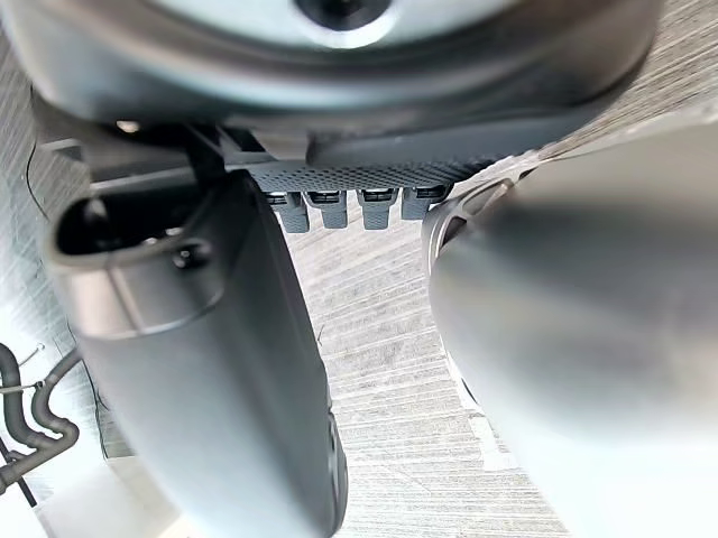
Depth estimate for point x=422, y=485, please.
94.0 cm

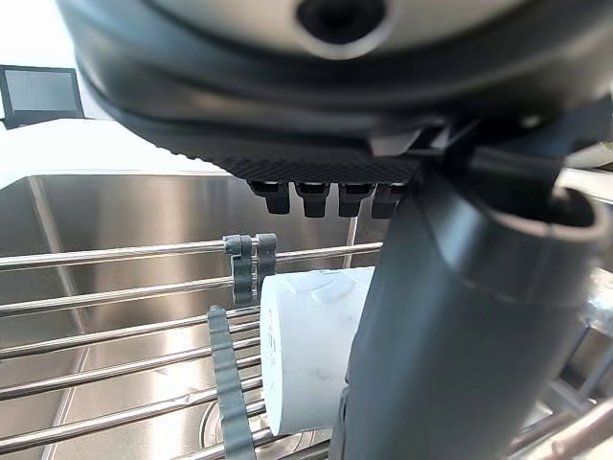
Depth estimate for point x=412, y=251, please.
5.3 cm

